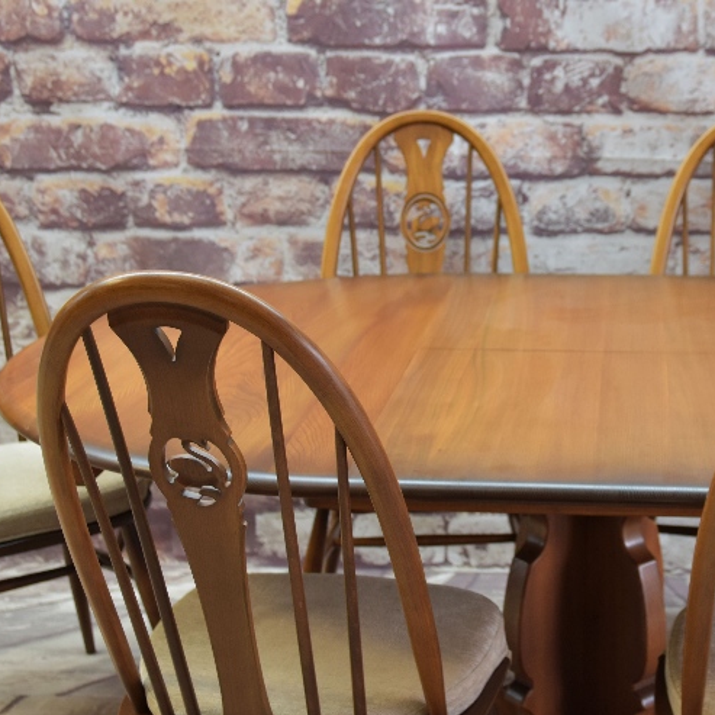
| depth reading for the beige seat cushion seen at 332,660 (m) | 1.8 |
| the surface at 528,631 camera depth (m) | 2.1 |
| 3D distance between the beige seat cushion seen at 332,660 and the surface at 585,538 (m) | 0.5 |
